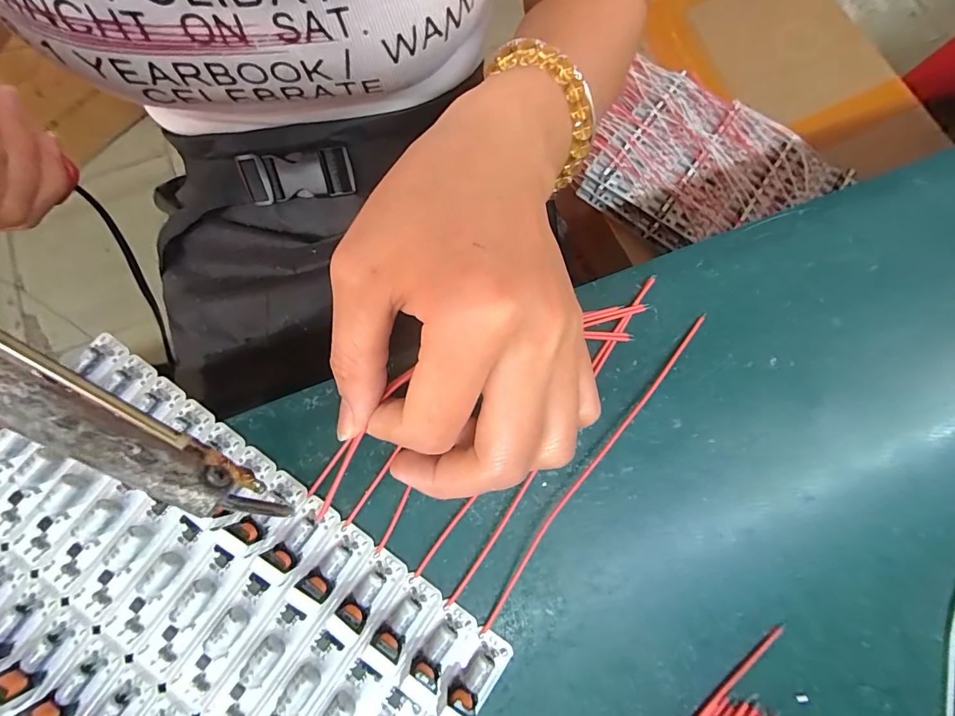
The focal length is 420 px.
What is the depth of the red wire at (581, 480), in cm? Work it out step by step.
Edge pixels: (699, 316), (481, 628)
Real span: about 13.9 cm
Apparent span = sqrt((699 - 481)^2 + (628 - 316)^2) = 381 px
Distance = focal length * real span / apparent span = 420 * 13.9 / 381 = 15.3 cm
